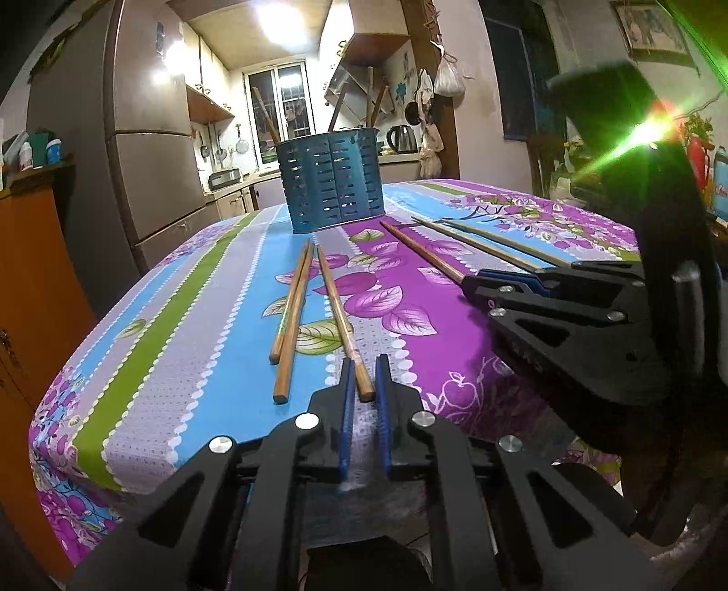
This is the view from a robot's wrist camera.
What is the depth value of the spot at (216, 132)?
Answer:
2586 mm
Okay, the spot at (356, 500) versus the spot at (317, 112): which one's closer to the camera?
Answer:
the spot at (356, 500)
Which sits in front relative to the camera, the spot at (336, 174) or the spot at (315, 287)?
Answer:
the spot at (315, 287)
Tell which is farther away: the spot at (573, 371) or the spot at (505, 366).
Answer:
the spot at (505, 366)
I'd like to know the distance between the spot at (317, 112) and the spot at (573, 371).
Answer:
3764 mm
